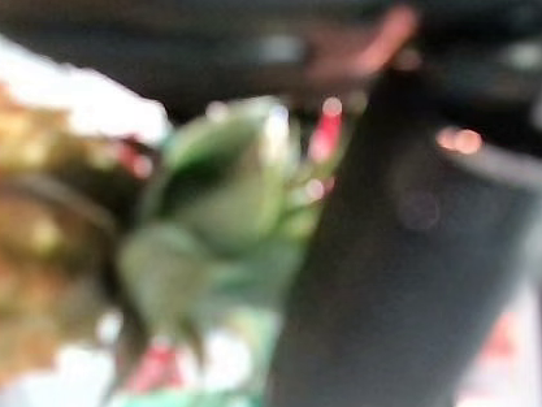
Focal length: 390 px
Can you tell how far the point at (x=138, y=73) is from the camera?
A: 6.4 cm
B: 12.5 cm
Answer: A: 6.4 cm
Along the viewing direction, how far away is the point at (x=372, y=185)?
A: 3.5 cm
B: 2.3 cm
C: 5.5 cm
Answer: C: 5.5 cm
Checking: how far is the point at (x=372, y=185) from the point at (x=410, y=302)?
Answer: 1.8 cm
How far away does the point at (x=389, y=122) sit from the point where this was shot?
A: 33.3 cm
B: 5.4 cm
C: 9.9 cm
D: 18.2 cm
Answer: B: 5.4 cm
Tell me: the point at (x=121, y=113) or the point at (x=410, y=302), which is nearer the camera?
A: the point at (x=121, y=113)
B: the point at (x=410, y=302)
Answer: B: the point at (x=410, y=302)
More than 10 cm between the camera and the point at (x=465, y=381)?
A: No
B: Yes
Answer: A: No
Where along the depth axis is the point at (x=315, y=324), counting from the camera?
A: 11.1 cm
B: 6.4 cm
Answer: B: 6.4 cm
